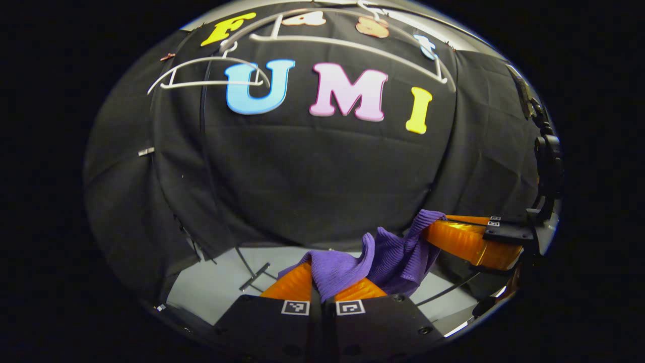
The camera is separated from the point at (290, 274) by 10.4 centimetres.
The camera is separated from the point at (233, 105) by 54.5 centimetres.
The camera is separated from the point at (302, 85) by 55.8 centimetres.
The camera is separated from the point at (195, 207) by 75.3 centimetres.
The camera is separated from the point at (392, 154) by 76.6 centimetres.
The camera is separated from the point at (374, 168) by 79.1 centimetres.
The camera depth at the point at (322, 160) is 73.4 centimetres.
